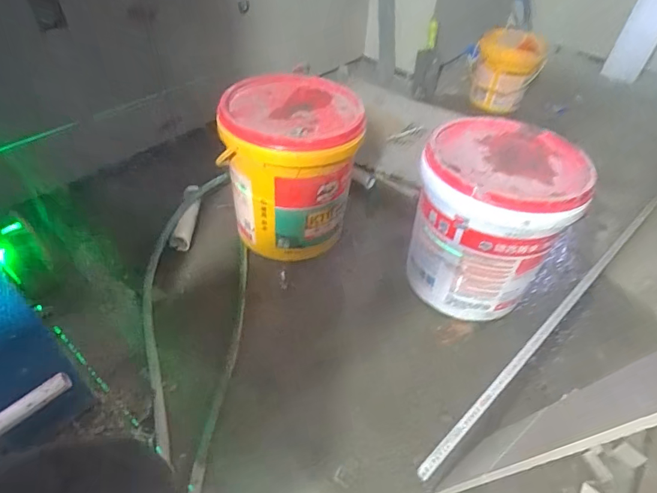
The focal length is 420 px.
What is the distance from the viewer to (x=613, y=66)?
2.05 m

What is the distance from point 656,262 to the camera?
42.89 inches

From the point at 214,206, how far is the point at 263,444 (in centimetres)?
63.7

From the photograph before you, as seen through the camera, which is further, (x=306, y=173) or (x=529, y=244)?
(x=306, y=173)

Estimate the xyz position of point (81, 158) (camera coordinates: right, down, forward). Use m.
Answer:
(-0.695, -0.248, 1.177)

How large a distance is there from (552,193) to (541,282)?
1.133 feet

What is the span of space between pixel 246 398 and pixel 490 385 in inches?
18.77

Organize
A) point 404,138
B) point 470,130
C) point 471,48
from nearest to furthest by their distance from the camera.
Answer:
point 470,130 → point 404,138 → point 471,48

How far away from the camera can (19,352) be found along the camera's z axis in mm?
546

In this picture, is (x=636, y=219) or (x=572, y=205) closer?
(x=572, y=205)

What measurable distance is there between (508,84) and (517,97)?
0.336ft

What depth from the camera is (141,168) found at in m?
1.45

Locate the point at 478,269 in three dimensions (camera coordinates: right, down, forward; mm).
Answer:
(300, 46, 839)

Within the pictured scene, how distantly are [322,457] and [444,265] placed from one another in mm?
436

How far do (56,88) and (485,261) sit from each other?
3.861 feet

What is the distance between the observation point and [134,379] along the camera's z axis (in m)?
0.78

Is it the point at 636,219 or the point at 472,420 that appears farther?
the point at 636,219

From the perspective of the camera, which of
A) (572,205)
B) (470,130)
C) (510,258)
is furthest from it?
(470,130)

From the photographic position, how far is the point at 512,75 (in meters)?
1.59

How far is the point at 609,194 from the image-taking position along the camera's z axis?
1269mm

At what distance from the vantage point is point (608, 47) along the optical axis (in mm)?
2020

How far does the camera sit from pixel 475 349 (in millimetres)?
894

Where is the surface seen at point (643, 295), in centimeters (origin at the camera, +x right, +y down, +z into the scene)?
(76.7, 11.9, 102.1)
